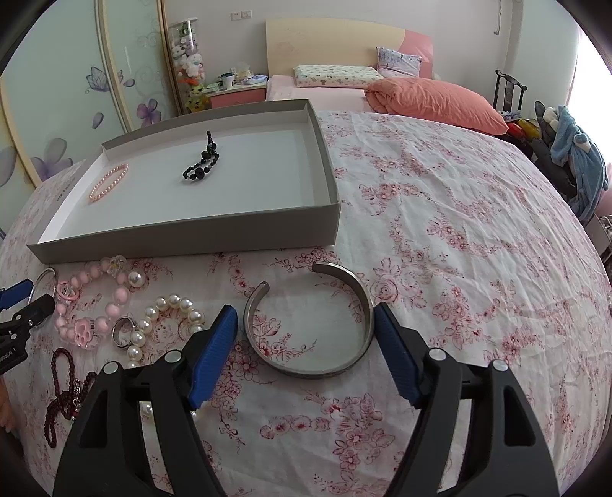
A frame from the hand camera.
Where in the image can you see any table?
x=458, y=229
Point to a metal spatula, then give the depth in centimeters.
I can't tell, because I don't see any metal spatula.
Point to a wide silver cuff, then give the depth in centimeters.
x=362, y=297, 12.6 cm
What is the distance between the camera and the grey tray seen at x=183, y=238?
13.0 cm.
